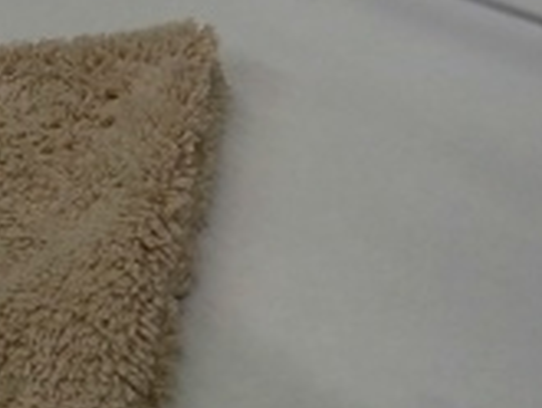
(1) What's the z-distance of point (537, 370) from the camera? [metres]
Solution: around 0.138 m
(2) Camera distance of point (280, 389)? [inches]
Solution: around 5.6 in
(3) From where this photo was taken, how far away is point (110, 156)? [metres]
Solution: around 0.168 m
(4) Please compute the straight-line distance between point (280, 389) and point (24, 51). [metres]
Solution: around 0.127 m
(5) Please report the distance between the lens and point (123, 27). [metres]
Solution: around 0.235 m
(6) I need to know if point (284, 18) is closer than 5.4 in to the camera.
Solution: no
